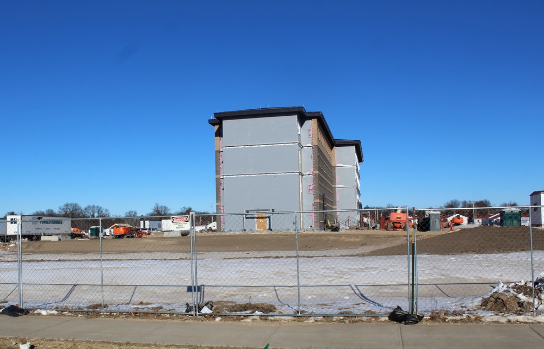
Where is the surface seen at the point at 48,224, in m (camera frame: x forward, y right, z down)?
(56.56, -28.29, 6.37)

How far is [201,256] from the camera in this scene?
26.1m

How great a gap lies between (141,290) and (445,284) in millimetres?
9060

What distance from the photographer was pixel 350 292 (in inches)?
485

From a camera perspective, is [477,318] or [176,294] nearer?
[477,318]

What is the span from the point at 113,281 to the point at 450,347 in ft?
39.0

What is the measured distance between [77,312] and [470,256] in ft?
55.8

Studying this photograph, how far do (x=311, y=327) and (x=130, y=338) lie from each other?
338cm

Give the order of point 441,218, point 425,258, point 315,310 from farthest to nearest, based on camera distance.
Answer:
point 441,218 > point 425,258 > point 315,310

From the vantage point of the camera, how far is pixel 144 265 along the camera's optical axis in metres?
21.5

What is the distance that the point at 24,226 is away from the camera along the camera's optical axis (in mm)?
46688

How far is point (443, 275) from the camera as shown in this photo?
48.9 feet

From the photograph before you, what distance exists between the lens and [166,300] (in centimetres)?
1197

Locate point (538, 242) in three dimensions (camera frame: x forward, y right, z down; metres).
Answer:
(25.30, 15.09, 3.87)

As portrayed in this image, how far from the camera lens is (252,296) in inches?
481

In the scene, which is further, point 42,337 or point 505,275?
point 505,275

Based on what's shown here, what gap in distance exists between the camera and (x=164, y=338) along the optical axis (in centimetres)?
816

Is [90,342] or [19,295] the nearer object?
[90,342]

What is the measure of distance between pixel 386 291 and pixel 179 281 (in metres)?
7.02

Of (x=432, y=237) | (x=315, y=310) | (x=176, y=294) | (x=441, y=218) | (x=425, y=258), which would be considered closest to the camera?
(x=315, y=310)

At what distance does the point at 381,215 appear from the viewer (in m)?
54.1

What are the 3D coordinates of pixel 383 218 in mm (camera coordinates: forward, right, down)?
(54125, 13551, 5308)

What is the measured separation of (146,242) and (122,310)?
101 ft
